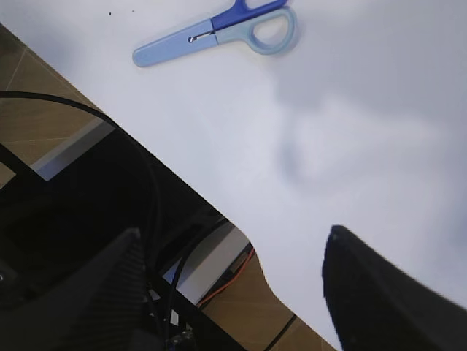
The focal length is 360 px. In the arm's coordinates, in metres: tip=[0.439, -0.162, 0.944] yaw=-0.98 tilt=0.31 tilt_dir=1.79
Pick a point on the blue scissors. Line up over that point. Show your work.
Blue scissors: at (220, 33)
Where the gripper would land: (286, 133)
Error right in the image ≈ -0.049 m
Error up in the image ≈ 0.068 m
Image right, in the arm's axes = (cos(yaw), sin(yaw)) = (cos(-0.98), sin(-0.98)) = (0.557, -0.830)
Image up, in the arm's axes = (-sin(yaw), cos(yaw)) = (0.830, 0.557)
Move = error right × image right + error up × image up = -0.049 × (0.557, -0.830) + 0.068 × (0.830, 0.557) = (0.029, 0.079) m
Target = tip + move = (0.439, -0.162) + (0.029, 0.079) = (0.468, -0.083) m
Distance to move = √(0.029² + 0.079²) = 0.084 m
Lined up already (within 0.02 m)? 0.084 ≥ 0.02, so no
